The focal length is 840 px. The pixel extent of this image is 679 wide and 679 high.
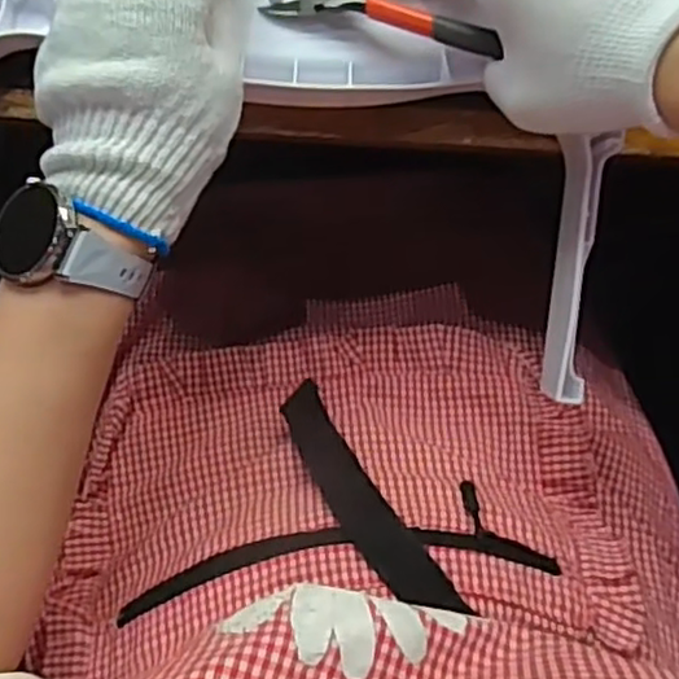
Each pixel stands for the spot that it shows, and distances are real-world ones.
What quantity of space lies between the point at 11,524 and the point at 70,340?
7.4 cm

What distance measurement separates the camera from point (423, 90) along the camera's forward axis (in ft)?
1.291

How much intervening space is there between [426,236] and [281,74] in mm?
317

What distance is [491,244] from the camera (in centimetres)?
67.8

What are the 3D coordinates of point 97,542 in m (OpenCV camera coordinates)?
(-0.137, 0.114, 0.466)

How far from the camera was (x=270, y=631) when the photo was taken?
0.877ft

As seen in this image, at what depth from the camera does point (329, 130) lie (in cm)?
40.7

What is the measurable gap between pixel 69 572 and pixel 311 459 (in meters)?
0.155

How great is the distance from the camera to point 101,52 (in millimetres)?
310

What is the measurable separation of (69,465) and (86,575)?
145 mm

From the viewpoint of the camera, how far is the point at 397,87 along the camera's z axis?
392mm

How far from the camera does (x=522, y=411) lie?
1.595 feet

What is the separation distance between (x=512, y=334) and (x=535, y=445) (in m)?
0.078

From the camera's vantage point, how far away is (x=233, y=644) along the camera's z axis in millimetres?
263

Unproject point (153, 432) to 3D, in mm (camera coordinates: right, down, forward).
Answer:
(-112, 55, 494)

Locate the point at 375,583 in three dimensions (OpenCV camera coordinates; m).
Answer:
(0.015, 0.109, 0.380)

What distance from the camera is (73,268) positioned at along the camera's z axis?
12.30 inches
